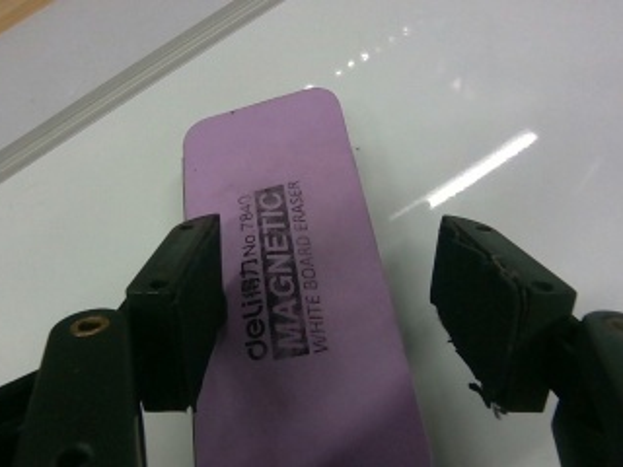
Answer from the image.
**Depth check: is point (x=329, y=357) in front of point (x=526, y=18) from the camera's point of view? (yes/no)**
Yes

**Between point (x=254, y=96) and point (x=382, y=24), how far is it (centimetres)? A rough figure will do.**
Around 6 cm

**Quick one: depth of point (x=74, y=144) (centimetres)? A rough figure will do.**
Around 18 cm

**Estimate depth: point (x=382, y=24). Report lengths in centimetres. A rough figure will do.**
Around 17 cm

